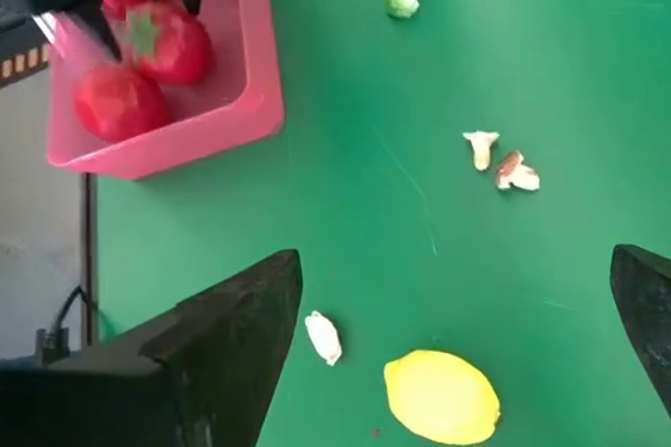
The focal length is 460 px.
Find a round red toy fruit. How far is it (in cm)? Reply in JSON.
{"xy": [171, 45], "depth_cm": 37.5}
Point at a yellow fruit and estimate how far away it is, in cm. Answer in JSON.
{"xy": [441, 395], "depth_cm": 26.4}
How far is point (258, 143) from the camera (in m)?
0.400
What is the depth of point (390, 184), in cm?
35.7
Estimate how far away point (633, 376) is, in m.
0.279
